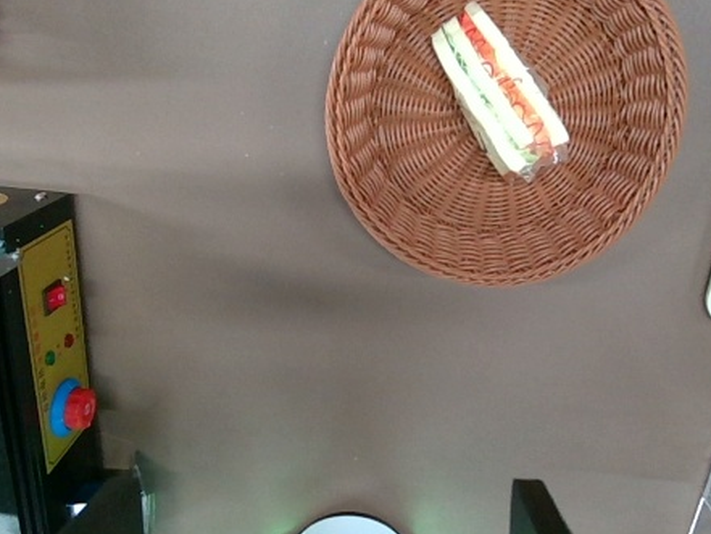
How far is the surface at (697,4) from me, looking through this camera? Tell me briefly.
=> It's about 52.2 centimeters away.
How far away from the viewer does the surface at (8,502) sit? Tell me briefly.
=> It's about 59.9 centimeters away.
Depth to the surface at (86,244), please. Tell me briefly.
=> Approximately 64.0 centimeters.
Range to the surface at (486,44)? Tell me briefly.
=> 48.5 centimeters, roughly.
